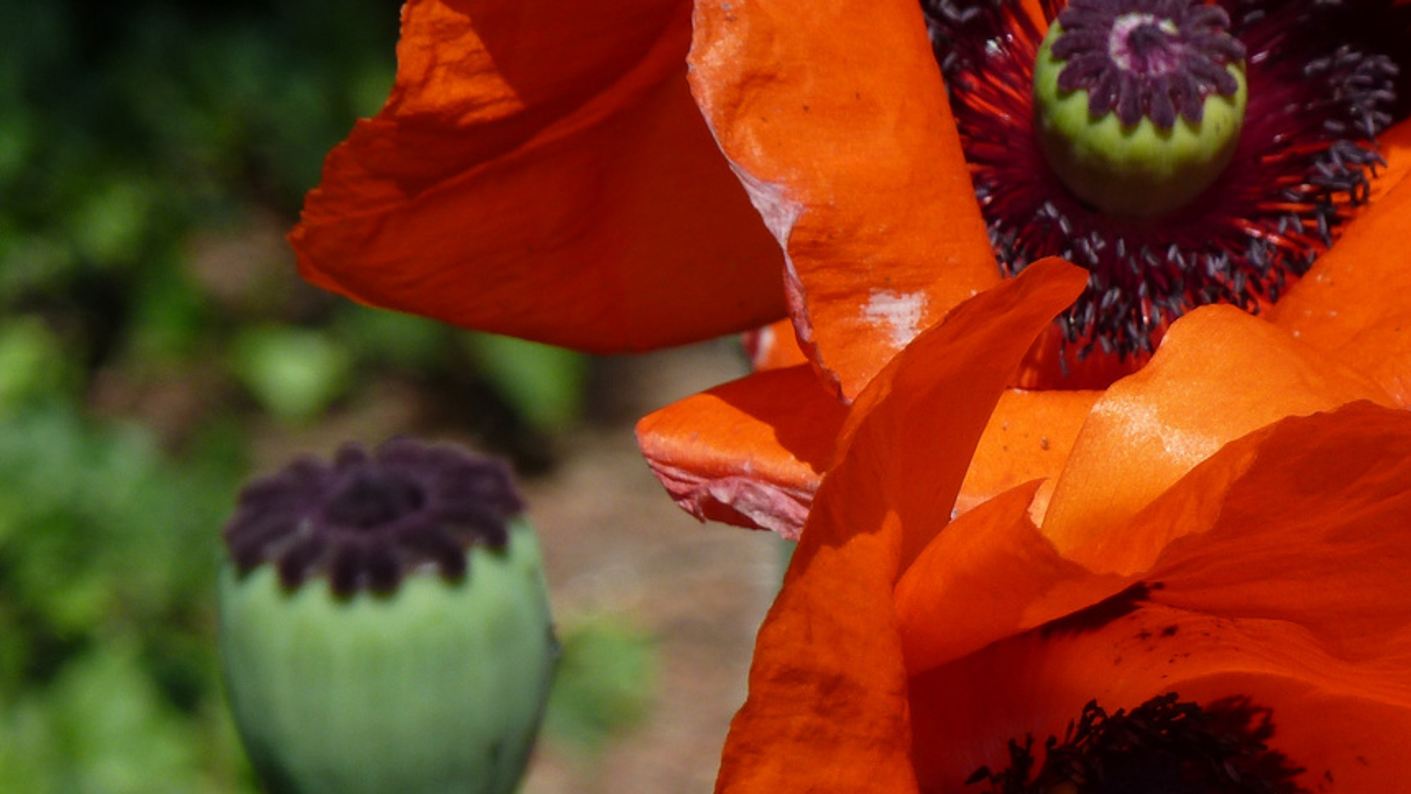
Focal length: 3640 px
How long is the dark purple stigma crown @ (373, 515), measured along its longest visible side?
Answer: 2.2 cm
